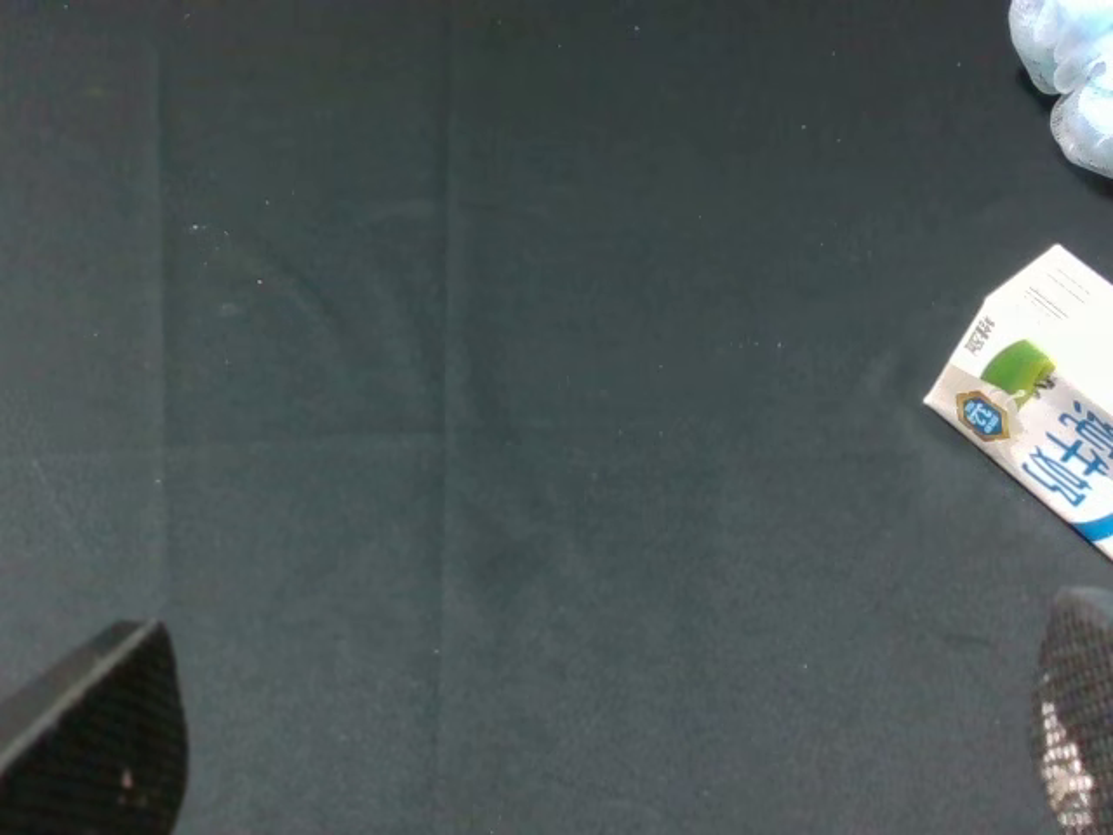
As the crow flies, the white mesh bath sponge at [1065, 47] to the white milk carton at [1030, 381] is 175 millimeters.
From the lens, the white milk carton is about 350 millimeters away.
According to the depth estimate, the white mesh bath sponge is 440 millimeters from the camera.
